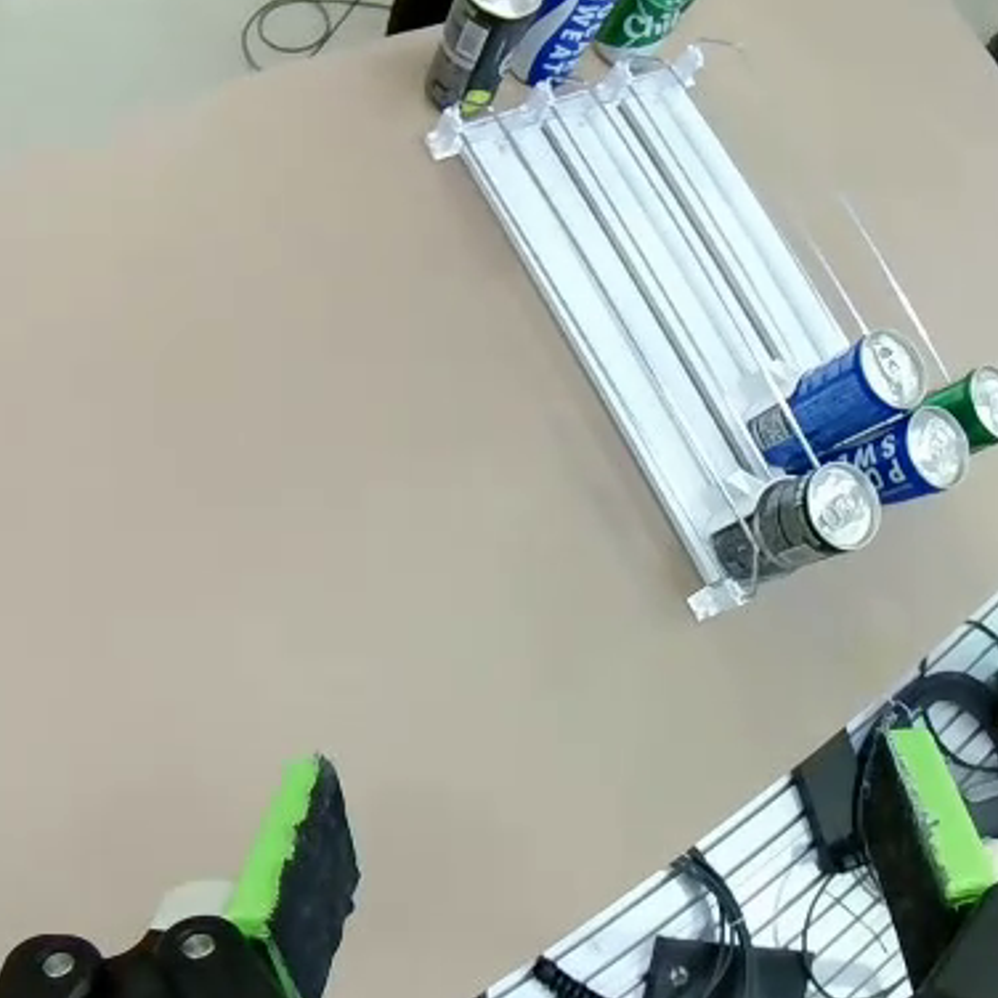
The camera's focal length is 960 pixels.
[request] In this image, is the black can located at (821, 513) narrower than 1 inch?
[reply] No.
